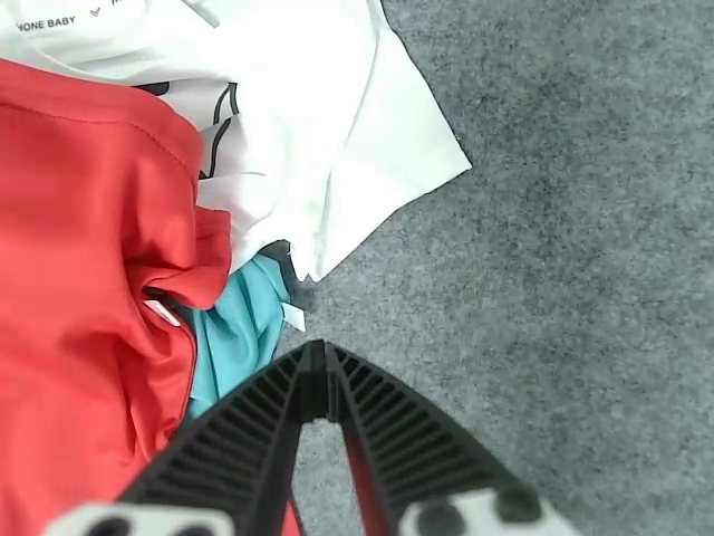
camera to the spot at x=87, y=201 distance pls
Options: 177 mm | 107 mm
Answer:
177 mm
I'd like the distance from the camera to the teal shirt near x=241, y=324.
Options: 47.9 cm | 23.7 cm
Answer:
23.7 cm
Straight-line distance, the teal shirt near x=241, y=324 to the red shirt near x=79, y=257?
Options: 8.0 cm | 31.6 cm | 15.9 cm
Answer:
8.0 cm
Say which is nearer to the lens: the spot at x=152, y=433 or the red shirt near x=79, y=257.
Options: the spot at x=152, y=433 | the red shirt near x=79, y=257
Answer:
the red shirt near x=79, y=257
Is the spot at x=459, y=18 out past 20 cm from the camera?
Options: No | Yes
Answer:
Yes
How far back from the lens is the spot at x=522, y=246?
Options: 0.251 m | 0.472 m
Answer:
0.251 m
